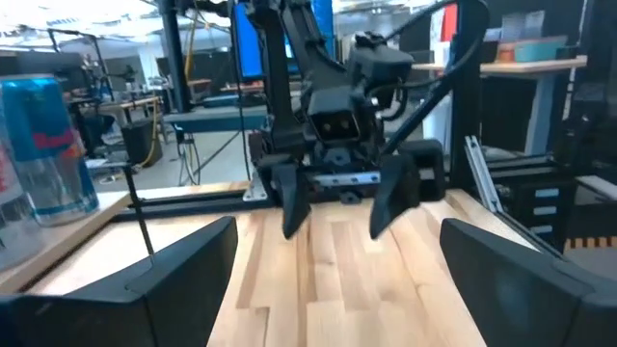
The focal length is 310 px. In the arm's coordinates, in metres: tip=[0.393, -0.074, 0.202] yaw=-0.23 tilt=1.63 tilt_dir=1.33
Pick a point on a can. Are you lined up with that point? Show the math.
Can: at (40, 131)
Where the gripper would land if lowered vertically: below the image
Offset right in the image ≈ -0.246 m
Offset up in the image ≈ 0.169 m
Image right, in the arm's axes = (cos(yaw), sin(yaw)) = (cos(-0.23), sin(-0.23)) = (0.974, -0.228)
Image up, in the arm's axes = (-sin(yaw), cos(yaw)) = (0.228, 0.974)
Move = offset right · image right + offset up · image up = -0.246 · (0.974, -0.228) + 0.169 · (0.228, 0.974) = (-0.201, 0.221) m
New position = tip + move = (0.393, -0.074) + (-0.201, 0.221) = (0.192, 0.147) m
Length of the move = √((-0.201)² + 0.221²) = 0.299 m
Lined up (within 0.02 m)? 0.299 ≥ 0.02, so no
